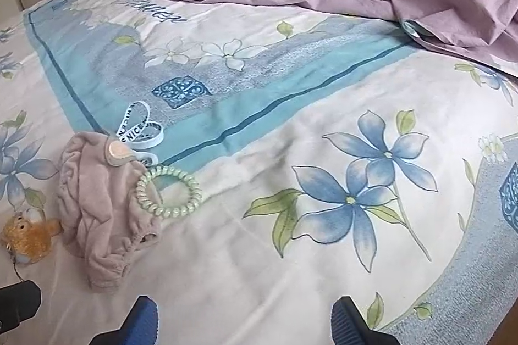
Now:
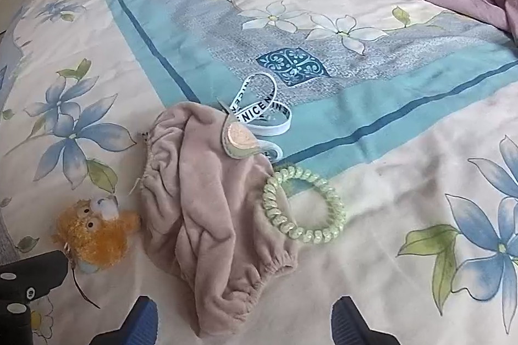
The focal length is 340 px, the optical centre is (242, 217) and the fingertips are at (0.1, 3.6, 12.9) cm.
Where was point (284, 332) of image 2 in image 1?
[152, 282]
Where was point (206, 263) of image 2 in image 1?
[91, 236]
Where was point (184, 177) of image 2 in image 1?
[81, 184]
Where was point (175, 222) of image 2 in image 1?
[78, 217]
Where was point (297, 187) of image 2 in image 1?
[166, 181]
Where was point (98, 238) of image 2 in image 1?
[27, 236]
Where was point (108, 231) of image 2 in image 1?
[34, 230]
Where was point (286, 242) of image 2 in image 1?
[151, 218]
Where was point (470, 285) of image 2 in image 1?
[312, 232]
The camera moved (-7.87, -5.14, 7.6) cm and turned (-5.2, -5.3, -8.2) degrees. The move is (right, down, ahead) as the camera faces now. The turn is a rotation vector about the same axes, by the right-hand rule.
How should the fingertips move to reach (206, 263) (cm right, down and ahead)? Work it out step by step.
In image 1: (91, 236)
Lens distortion: too large to triangulate
Estimated depth ≈ 19.8 cm
Right of the camera = (x − centre x) × depth ÷ focal length = (206 − 242) × 19.8 ÷ 340 = -2.1 cm
Down from the camera = (y − centre y) × depth ÷ focal length = (263 − 217) × 19.8 ÷ 340 = 2.7 cm
From the fingertips = (right, down, depth) − fingertips = (-2.1, 2.7, 19.8) − (0.1, 3.6, 12.9) = (-2.2, -0.9, 6.9) cm
Is that point where the fingertips would close? no
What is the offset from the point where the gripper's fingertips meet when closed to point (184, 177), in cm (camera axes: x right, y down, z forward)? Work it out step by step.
In image 1: (81, 184)
Lens distortion: too large to triangulate
Estimated depth ≈ 23.0 cm
Right of the camera = (x − centre x) × depth ÷ focal length = (184 − 242) × 23.0 ÷ 340 = -3.9 cm
Down from the camera = (y − centre y) × depth ÷ focal length = (177 − 217) × 23.0 ÷ 340 = -2.7 cm
From the fingertips = (right, down, depth) − fingertips = (-3.9, -2.7, 23.0) − (0.1, 3.6, 12.9) = (-4.0, -6.3, 10.1) cm
Is that point where the fingertips would close? no
